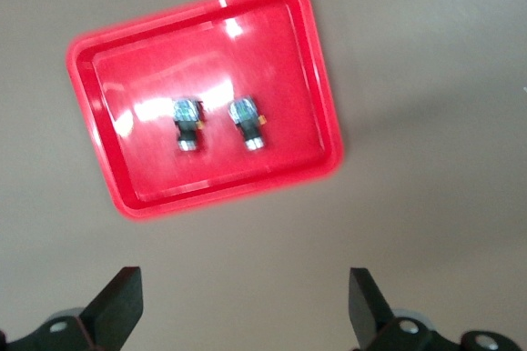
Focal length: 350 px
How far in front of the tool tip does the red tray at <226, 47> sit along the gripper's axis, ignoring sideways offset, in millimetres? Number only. 338
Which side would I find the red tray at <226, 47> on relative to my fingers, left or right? left
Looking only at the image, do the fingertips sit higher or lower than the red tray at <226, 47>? lower
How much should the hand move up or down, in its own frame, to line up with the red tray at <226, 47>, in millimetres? up: 183
